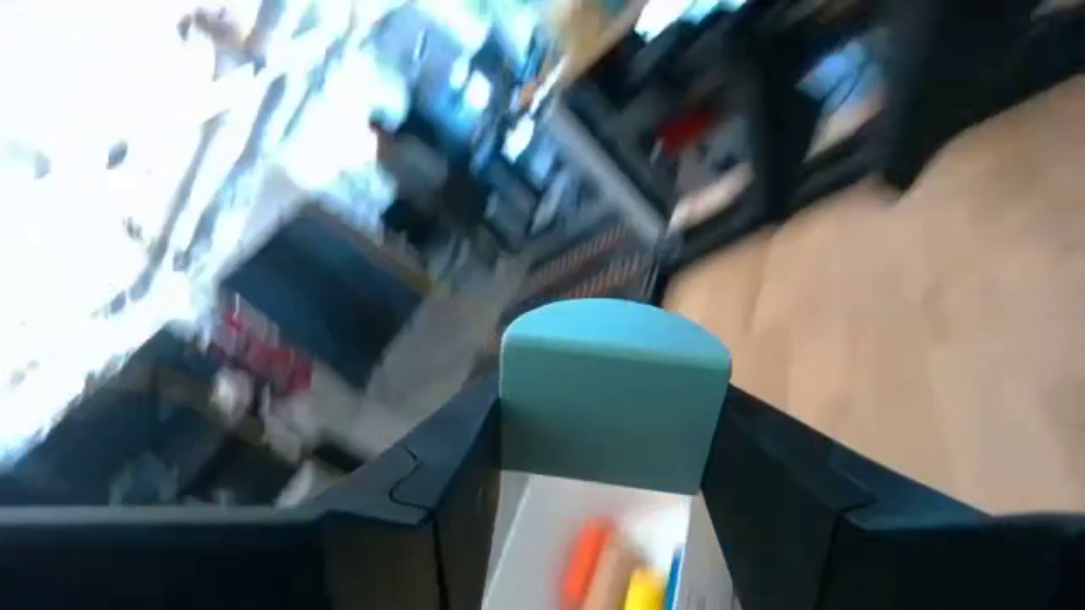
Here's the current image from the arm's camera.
Measured across, the light teal block comes to 4 cm.
Seen from the camera, the light teal block lies at a depth of 9 cm.
